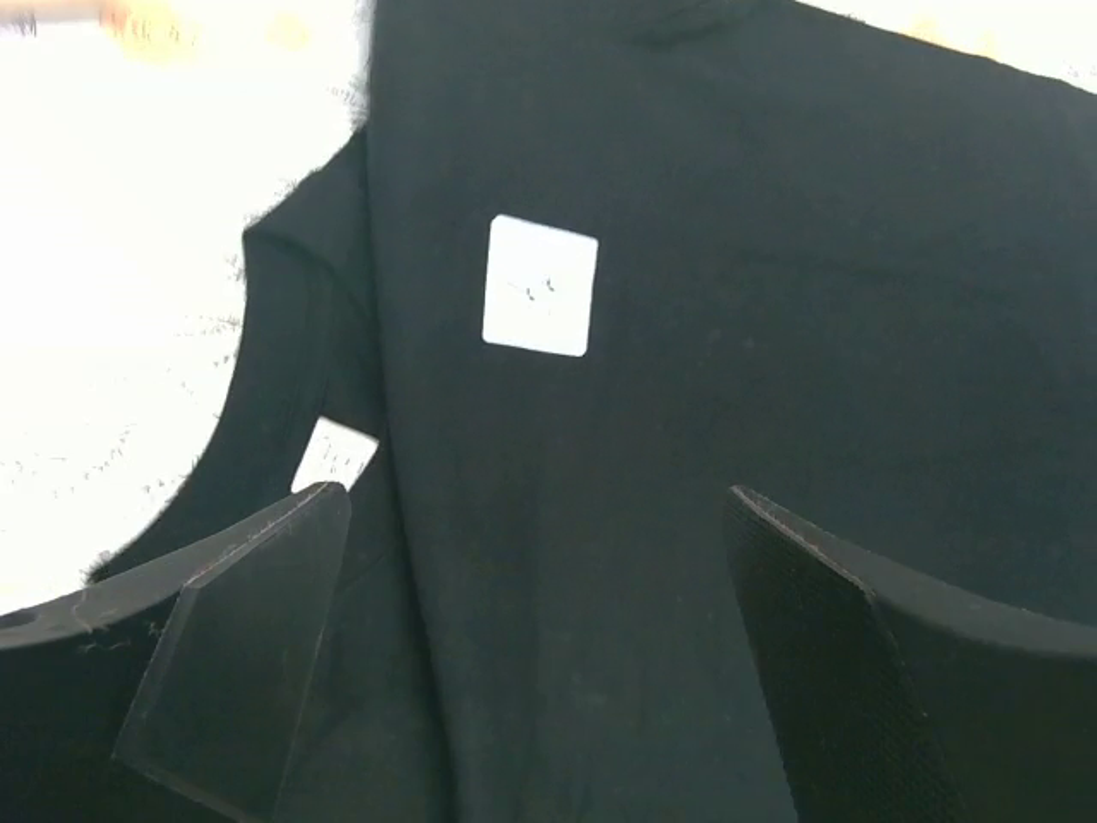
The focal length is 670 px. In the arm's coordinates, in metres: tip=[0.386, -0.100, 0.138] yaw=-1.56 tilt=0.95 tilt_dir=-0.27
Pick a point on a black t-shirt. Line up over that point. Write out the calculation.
Black t-shirt: pixel (779, 235)
Where the gripper would land: (423, 470)
Error right in the picture ~ 0.166 m
Error up in the picture ~ 0.107 m
Picture right, in the arm's axes = (cos(yaw), sin(yaw)) = (cos(-1.56), sin(-1.56)) = (0.011, -1.000)
Picture up, in the arm's axes = (-sin(yaw), cos(yaw)) = (1.000, 0.011)
Move = error right * picture right + error up * picture up = 0.166 * (0.011, -1.000) + 0.107 * (1.000, 0.011) = (0.109, -0.165) m
Goal = tip + move = (0.386, -0.100) + (0.109, -0.165) = (0.495, -0.265) m
Distance to move = sqrt(0.109**2 + (-0.165)**2) = 0.198 m
Lined up before the move (within 0.02 m)? 0.198 >= 0.02, so no
